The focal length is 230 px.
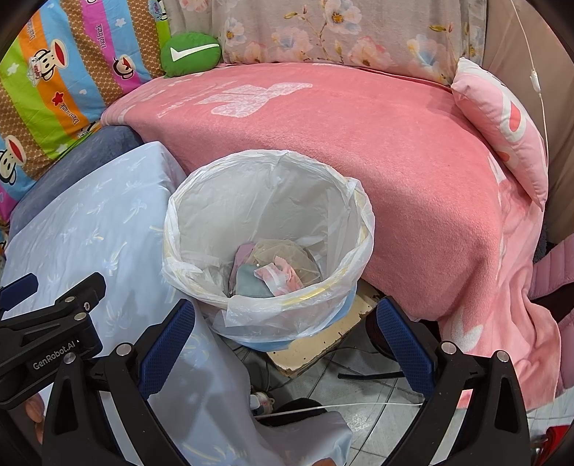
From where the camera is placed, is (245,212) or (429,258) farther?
(245,212)

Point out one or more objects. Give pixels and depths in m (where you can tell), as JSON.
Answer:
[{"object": "white plastic bag", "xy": [269, 216], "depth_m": 0.412}, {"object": "pink pillow", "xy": [504, 117]}, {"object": "white tick", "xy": [176, 55]}, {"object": "pink blanket", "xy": [358, 139], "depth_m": 0.307}, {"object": "striped monkey-print cushion", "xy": [40, 78]}, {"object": "pale blue palm-print cover", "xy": [87, 227]}]

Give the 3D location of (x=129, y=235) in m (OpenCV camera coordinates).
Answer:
(-0.219, 0.002, 0.262)

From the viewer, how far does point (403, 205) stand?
0.858 feet

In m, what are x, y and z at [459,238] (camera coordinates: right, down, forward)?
(0.219, 0.005, 0.227)

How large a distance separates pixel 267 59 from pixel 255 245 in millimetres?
999

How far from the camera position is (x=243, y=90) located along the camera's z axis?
508 millimetres

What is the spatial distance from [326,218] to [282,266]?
0.113 m

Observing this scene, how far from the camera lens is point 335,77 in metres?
0.557

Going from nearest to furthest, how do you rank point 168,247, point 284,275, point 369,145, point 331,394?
1. point 168,247
2. point 369,145
3. point 284,275
4. point 331,394

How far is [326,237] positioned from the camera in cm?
37.0

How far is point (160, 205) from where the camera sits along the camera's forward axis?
299 mm

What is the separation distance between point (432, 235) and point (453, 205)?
5.0 cm

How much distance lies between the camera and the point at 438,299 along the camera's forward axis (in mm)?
289

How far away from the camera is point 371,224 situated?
0.747ft

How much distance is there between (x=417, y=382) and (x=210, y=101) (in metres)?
0.609

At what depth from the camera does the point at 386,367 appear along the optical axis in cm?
72.4

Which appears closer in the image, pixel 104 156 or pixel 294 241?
pixel 294 241
